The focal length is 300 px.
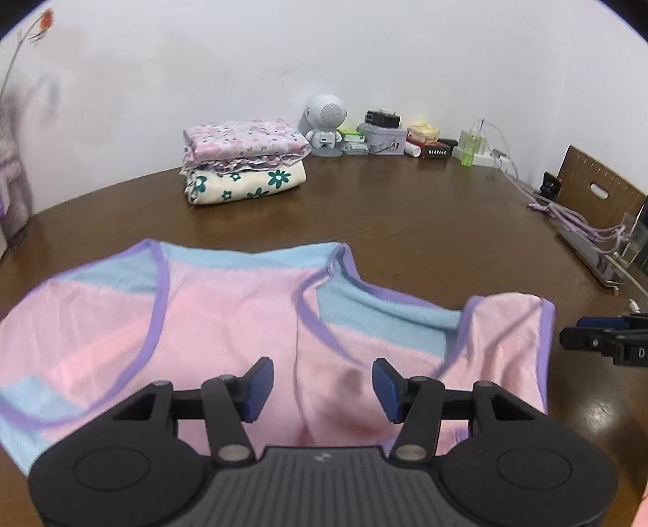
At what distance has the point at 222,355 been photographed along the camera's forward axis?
0.20 metres

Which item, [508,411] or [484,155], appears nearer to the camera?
[508,411]

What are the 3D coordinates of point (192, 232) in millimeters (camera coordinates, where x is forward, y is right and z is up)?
(323, -153, 71)

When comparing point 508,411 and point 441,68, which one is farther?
point 441,68

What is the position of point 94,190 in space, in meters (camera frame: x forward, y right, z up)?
(0.428, -0.440, 0.198)

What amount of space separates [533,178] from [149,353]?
163.8 centimetres

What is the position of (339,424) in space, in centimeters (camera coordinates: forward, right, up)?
(17.1, 0.9, -7.9)

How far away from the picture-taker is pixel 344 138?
59.0cm

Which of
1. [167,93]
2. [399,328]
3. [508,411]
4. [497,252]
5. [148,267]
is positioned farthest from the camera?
[167,93]

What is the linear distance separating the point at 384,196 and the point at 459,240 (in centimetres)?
13.9

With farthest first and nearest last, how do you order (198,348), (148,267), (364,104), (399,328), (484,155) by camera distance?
1. (484,155)
2. (364,104)
3. (148,267)
4. (399,328)
5. (198,348)

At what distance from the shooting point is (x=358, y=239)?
33.6 centimetres

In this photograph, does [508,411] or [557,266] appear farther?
[557,266]

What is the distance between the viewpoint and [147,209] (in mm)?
365

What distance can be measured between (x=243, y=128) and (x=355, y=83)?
365 millimetres

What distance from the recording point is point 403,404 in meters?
0.10

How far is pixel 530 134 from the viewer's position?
95.5cm

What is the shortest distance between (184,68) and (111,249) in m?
0.37

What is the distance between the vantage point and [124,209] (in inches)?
14.43

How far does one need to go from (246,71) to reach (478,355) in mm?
599

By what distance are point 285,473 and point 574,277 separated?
49.0 centimetres

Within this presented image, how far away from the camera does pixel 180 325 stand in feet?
0.70

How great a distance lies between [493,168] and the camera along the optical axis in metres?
0.73
